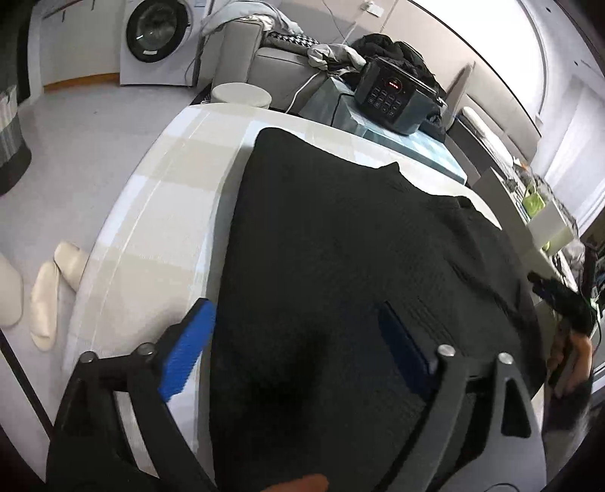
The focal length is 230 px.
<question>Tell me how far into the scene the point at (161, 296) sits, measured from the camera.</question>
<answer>The range from the camera to the point at (161, 296) is 14 cm.</answer>
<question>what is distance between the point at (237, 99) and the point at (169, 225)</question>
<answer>Straight-line distance, the point at (237, 99) to the point at (169, 225): 104 cm.</answer>
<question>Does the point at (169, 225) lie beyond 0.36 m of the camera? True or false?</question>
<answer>false</answer>
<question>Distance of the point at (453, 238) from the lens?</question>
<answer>The point at (453, 238) lies at roughly 26 cm from the camera.</answer>
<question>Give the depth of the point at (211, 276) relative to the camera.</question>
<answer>The point at (211, 276) sits 17 cm from the camera.</answer>
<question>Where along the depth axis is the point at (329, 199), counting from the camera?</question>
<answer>The estimated depth of the point at (329, 199) from the camera is 23 cm.</answer>
